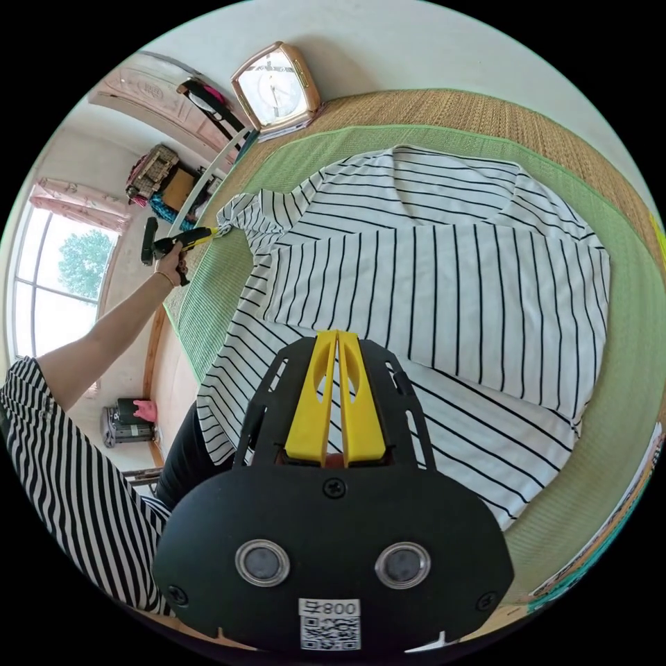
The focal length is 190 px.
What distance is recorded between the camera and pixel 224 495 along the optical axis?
0.04 metres

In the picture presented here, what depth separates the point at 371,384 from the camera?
0.08m

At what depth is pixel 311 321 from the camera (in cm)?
26.0

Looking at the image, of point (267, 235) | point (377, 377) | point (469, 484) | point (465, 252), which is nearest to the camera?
point (377, 377)

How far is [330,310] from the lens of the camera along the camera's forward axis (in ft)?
0.82

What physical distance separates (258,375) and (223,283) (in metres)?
0.25

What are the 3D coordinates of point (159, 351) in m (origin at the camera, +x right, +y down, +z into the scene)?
(-2.626, 0.201, 2.285)

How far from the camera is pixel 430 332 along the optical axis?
18.8 centimetres

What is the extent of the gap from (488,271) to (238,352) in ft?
1.28

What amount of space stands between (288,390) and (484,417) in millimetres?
191

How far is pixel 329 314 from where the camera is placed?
0.25m

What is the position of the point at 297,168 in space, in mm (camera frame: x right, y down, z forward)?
(-82, -405, 359)

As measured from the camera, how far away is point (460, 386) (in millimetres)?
165

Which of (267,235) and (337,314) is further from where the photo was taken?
(267,235)

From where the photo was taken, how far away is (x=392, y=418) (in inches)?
2.72

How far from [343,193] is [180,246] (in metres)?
0.37

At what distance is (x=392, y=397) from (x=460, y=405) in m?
0.14

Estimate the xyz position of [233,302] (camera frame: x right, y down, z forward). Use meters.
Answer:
(-0.203, -0.073, 0.370)

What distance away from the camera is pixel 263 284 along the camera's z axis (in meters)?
0.33

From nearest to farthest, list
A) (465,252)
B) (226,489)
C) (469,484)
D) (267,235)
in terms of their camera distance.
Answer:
(226,489) < (469,484) < (465,252) < (267,235)

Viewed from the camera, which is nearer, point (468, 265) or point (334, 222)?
point (468, 265)

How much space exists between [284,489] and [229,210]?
58.7 cm

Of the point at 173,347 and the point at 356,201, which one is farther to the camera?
the point at 173,347
